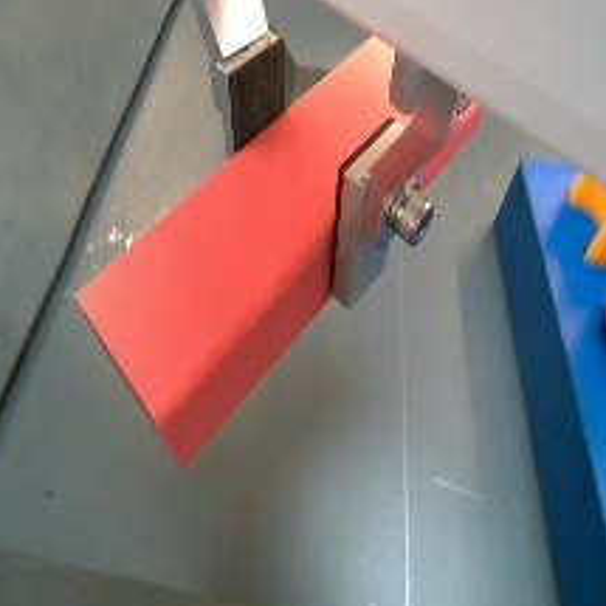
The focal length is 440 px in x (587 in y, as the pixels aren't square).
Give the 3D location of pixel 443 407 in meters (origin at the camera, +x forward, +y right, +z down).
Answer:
(0.284, 0.090, 0.050)

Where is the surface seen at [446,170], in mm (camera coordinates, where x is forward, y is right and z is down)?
(390, 125, -87)

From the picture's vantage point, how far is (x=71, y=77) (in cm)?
35.5

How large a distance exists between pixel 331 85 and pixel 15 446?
24.0cm

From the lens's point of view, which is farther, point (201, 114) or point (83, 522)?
point (201, 114)

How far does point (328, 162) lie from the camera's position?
5.92 inches

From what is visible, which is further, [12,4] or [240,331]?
[12,4]

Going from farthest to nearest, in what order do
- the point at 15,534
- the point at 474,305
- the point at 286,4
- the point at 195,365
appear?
the point at 286,4 > the point at 474,305 > the point at 15,534 > the point at 195,365

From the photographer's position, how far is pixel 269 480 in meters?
0.256

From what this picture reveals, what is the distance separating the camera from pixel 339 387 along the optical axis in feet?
0.941

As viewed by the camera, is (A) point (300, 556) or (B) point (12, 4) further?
(B) point (12, 4)

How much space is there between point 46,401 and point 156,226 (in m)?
0.189

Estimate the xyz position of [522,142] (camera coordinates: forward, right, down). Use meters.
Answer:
(0.413, 0.202, -0.111)

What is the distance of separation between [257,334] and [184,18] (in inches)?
17.65

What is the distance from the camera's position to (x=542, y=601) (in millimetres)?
235

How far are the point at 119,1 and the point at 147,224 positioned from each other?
0.655 ft

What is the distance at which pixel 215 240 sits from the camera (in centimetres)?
13.4

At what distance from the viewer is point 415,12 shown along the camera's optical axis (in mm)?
71

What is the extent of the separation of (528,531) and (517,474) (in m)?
0.025

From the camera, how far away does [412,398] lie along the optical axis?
286mm

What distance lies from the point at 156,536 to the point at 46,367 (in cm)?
11.7

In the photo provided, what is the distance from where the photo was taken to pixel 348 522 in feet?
0.812

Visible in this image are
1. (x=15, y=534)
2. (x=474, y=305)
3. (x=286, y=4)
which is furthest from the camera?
(x=286, y=4)
